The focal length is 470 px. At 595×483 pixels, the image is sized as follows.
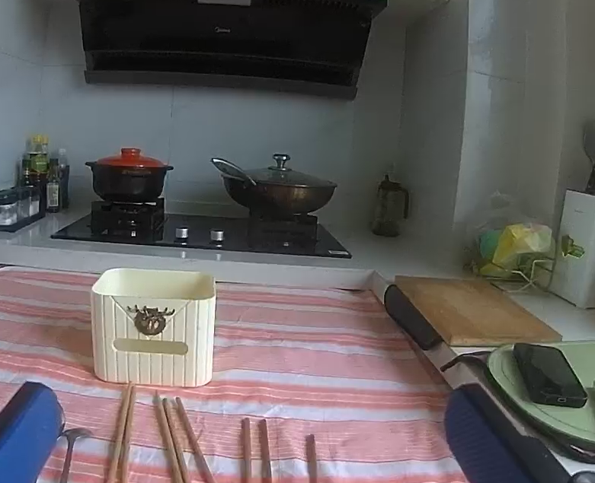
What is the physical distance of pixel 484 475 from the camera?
9.1 cm

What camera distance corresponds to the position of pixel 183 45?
4.314ft

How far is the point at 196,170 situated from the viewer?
1.55 metres

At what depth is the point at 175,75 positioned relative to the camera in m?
1.39

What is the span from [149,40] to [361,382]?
1.17 metres

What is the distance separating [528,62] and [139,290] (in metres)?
1.11

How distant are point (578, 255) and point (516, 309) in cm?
27.5

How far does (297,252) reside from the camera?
115.8 centimetres

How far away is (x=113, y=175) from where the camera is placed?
1.18 metres

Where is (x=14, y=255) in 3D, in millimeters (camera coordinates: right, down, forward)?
(-658, 31, 953)

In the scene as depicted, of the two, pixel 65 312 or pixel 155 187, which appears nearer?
pixel 65 312

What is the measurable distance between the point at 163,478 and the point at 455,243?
3.198ft

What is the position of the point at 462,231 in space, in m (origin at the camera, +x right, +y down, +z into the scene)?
(0.433, -0.026, 1.179)

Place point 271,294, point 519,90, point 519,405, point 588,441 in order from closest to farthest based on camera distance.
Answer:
point 588,441, point 519,405, point 271,294, point 519,90

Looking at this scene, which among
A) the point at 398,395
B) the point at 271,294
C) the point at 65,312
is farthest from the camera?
the point at 271,294

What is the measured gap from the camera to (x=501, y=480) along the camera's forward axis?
85 mm

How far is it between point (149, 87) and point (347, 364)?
1191 mm

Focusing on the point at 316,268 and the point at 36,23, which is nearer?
the point at 316,268

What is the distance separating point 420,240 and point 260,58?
0.74 meters

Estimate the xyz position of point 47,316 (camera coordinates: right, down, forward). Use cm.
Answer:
(-43.4, 13.1, 72.8)

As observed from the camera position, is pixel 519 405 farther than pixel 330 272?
No

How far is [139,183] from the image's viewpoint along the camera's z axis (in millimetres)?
1215

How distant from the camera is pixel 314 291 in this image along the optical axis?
1041mm
